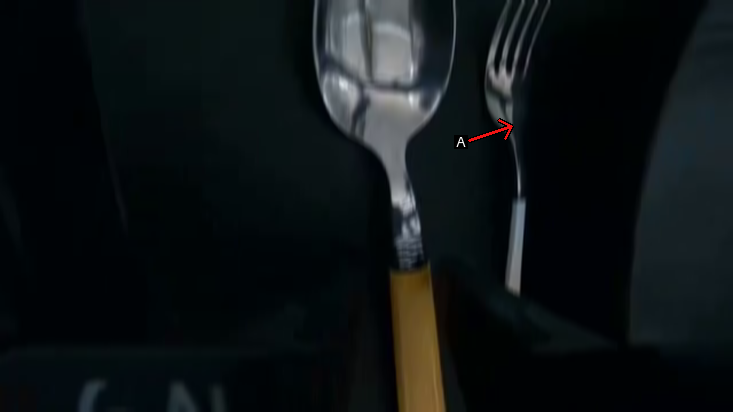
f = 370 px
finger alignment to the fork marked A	right by 3.9 cm; up by 3.9 cm
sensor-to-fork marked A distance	12.7 cm
